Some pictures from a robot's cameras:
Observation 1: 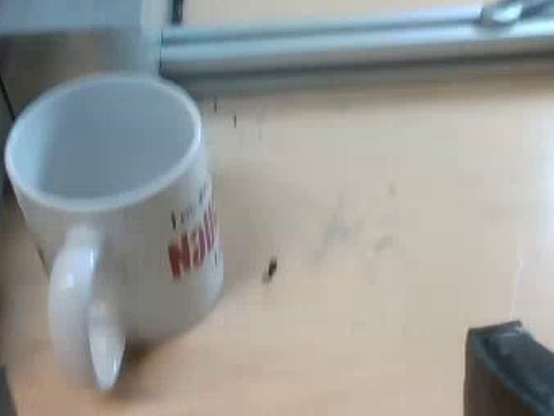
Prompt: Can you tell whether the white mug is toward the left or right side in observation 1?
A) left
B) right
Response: A

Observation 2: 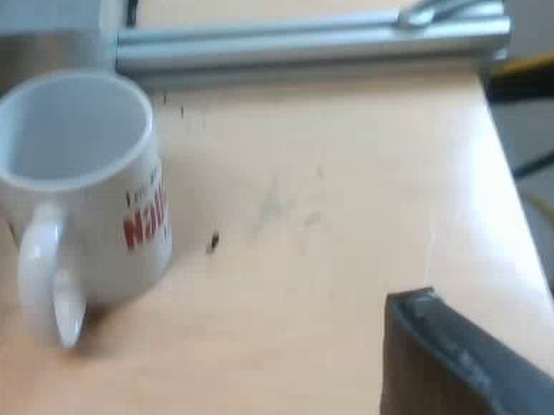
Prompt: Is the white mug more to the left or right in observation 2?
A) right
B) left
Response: B

